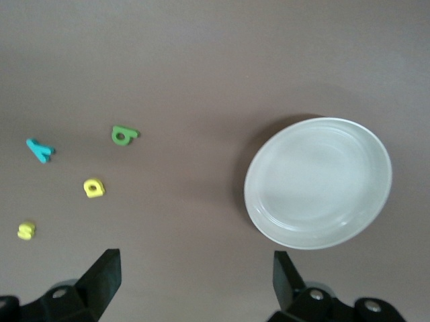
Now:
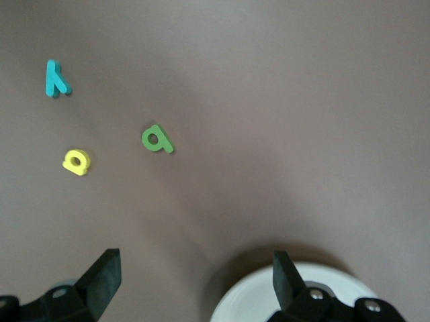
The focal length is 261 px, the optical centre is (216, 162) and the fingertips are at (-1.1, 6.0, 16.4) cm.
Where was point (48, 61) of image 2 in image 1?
[26, 141]
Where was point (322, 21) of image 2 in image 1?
out of view
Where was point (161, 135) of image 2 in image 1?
[123, 130]
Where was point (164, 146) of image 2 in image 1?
[131, 135]
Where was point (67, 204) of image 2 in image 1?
[112, 218]
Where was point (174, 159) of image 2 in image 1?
[143, 138]
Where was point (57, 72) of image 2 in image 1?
[36, 144]
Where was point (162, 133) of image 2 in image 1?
[122, 128]
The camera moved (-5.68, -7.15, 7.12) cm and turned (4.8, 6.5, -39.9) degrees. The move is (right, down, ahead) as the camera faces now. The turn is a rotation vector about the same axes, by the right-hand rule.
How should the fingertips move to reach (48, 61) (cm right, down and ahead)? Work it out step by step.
In image 1: (26, 141)
Lens distortion: small
Corrected for the turn = (26, 141) rotated by (-4.8, -6.5, 39.9) degrees = (40, 26)
Shift in y = 26 - 61 = -35 px
Pixels from centre = 26 - 162 = -136 px
Depth = (focal length × move down - pixels from centre × move ahead) / shift = (261 × (-7.15) - (-136) × 7.12) / (-35) = (-1866.15 - (-968.32)) / (-35) = -897.83 / (-35) = 25.7 cm
Right of the camera ≈ -16.7 cm
Down from the camera ≈ -10.1 cm
Offset = (right, down, depth) - fingertips = (-16.7, -10.1, 25.7) - (-1.1, 6.0, 16.4) = (-15.6, -16.1, 9.3) cm
If I closed now, would that point be between the fingertips? no
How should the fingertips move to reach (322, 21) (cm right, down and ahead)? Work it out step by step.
In image 1: out of view, so can't triangulate
Depth by eye ≈ 23.3 cm
Right of the camera ≈ 9.6 cm
Down from the camera ≈ -12.7 cm
Offset = (right, down, depth) - fingertips = (9.6, -12.7, 23.3) - (-1.1, 6.0, 16.4) = (10.7, -18.7, 6.9) cm
If I closed now, would that point be between the fingertips? no
